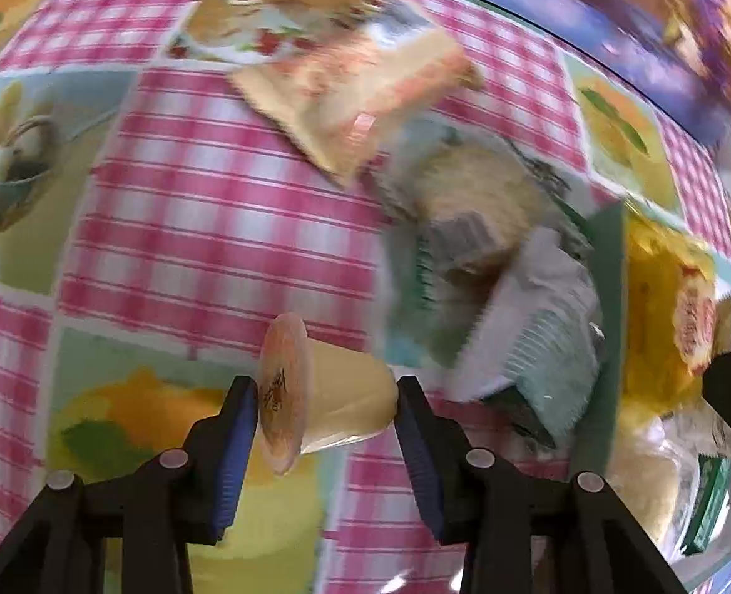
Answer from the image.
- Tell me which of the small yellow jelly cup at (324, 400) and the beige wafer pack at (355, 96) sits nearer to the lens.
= small yellow jelly cup
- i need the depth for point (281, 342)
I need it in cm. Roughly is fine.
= 10
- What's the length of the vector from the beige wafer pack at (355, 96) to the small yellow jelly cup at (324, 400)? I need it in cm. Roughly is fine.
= 10
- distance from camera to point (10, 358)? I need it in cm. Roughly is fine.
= 10
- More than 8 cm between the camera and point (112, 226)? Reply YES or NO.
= YES.
